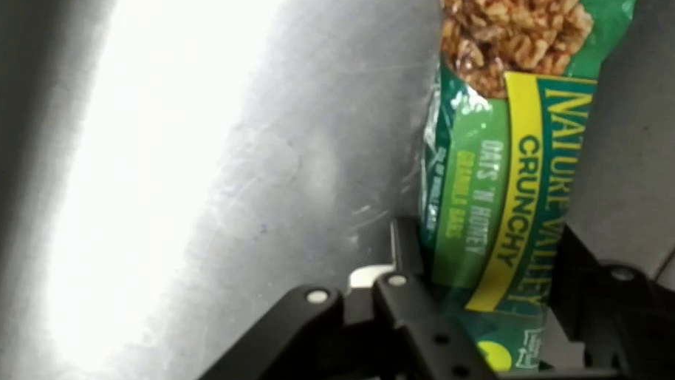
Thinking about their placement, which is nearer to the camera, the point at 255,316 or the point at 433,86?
the point at 433,86

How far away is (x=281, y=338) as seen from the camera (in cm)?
10.5

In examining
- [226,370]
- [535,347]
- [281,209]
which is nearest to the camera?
[226,370]

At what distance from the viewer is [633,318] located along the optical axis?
0.096 m

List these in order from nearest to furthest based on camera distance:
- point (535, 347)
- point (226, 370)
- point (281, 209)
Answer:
point (226, 370), point (535, 347), point (281, 209)

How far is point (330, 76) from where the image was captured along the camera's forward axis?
6.17 inches

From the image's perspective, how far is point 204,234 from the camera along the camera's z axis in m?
0.175

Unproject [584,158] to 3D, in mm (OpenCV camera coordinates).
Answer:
(75, -10, 159)

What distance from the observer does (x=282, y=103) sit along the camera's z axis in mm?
160

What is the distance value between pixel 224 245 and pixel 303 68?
6.2cm

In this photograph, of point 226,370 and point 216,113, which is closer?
point 226,370

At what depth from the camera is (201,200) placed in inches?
6.76

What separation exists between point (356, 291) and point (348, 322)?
0.045 ft

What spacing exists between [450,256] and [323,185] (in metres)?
0.047

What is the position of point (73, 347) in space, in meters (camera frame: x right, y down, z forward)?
(-0.089, 0.053, 0.191)

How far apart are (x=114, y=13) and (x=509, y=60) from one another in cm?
10.8

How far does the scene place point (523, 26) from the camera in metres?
0.123

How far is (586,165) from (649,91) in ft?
0.089

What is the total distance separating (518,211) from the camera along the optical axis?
0.441ft

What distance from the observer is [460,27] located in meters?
0.128

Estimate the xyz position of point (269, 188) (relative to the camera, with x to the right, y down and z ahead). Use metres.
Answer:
(-0.021, -0.001, 0.169)

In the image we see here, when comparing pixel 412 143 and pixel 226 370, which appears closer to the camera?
pixel 226 370

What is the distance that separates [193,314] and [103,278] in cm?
3.1
